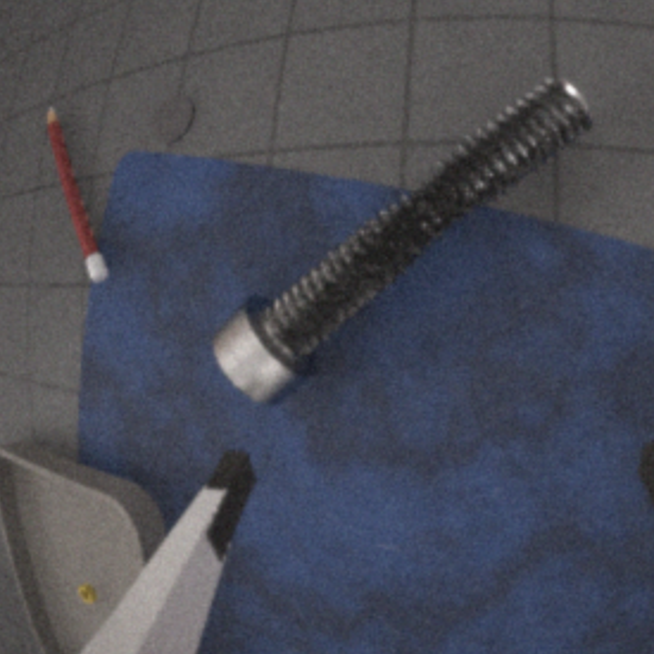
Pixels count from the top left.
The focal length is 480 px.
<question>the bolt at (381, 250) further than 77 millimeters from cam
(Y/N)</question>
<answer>Y</answer>
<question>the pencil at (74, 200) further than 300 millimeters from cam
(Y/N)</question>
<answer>N</answer>
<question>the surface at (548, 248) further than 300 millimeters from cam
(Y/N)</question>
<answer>N</answer>
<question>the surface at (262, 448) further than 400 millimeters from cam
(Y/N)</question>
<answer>N</answer>
